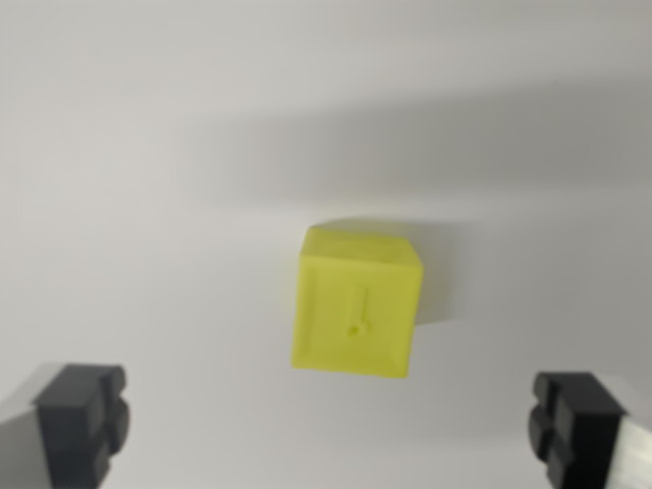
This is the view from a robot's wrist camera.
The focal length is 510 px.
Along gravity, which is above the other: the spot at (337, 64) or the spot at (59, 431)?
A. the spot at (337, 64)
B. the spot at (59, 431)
B. the spot at (59, 431)

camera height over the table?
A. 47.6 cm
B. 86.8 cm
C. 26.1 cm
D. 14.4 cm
C. 26.1 cm

